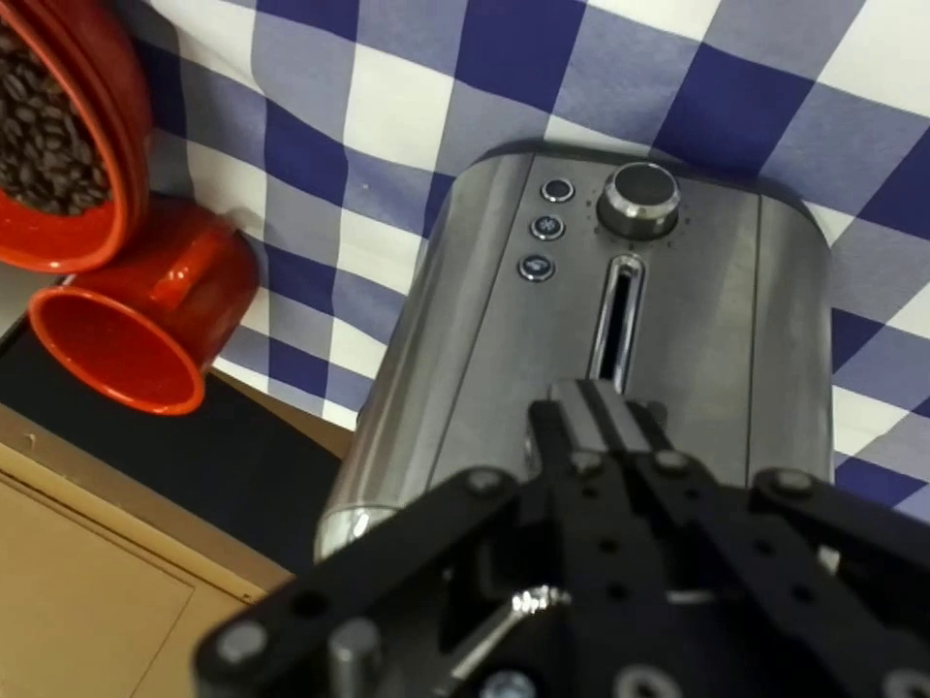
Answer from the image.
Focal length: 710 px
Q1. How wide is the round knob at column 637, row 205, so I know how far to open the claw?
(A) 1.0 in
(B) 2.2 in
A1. A

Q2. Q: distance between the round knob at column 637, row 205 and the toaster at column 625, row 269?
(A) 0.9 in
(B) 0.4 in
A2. A

